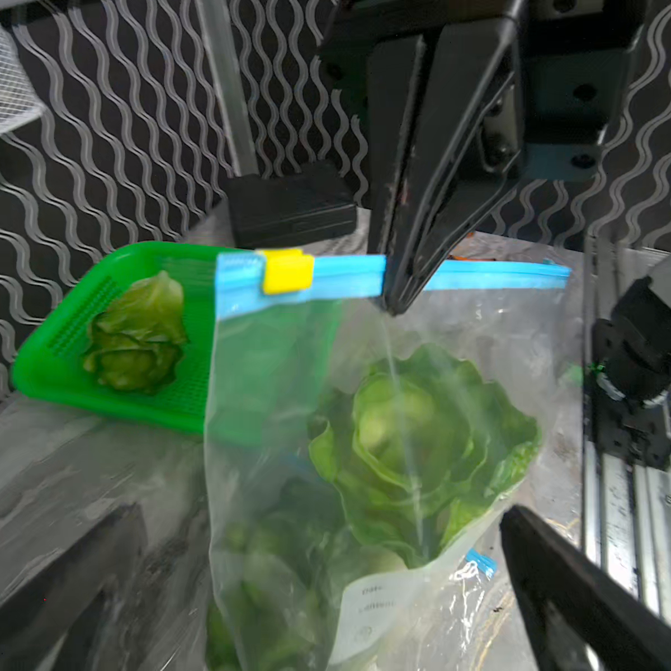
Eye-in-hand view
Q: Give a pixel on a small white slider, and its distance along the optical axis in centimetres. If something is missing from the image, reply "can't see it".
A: can't see it
Q: At which pixel can you see a blue zip strip, and how far away, in centimetres? If something is missing from the image, reply "can't see it".
A: (347, 276), 11.2 centimeters
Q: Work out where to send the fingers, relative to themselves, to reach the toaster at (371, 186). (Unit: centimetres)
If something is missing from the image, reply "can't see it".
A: can't see it
Q: the yellow slider at (289, 272) relative to the jaws, all three axes please
(Unit: centimetres)
If something is missing from the image, reply "can't see it".
A: Left: 1.0 centimeters, up: 5.2 centimeters, forward: 3.3 centimeters.
